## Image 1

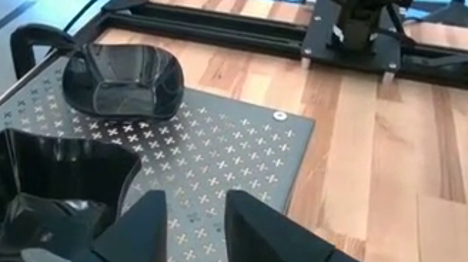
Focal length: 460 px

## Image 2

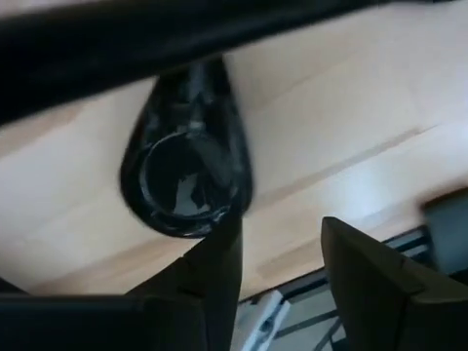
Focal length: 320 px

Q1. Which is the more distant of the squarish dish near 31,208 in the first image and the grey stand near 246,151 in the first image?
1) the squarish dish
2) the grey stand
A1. 2) the grey stand

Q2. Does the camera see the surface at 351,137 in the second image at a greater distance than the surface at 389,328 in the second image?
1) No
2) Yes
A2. 2) Yes

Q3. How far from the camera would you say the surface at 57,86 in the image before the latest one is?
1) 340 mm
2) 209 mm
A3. 1) 340 mm

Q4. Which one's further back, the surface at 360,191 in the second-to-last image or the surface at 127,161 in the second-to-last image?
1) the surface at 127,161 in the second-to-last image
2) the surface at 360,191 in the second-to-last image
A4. 2) the surface at 360,191 in the second-to-last image

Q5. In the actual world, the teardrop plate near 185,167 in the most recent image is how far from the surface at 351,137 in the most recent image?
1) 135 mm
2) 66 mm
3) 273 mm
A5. 2) 66 mm

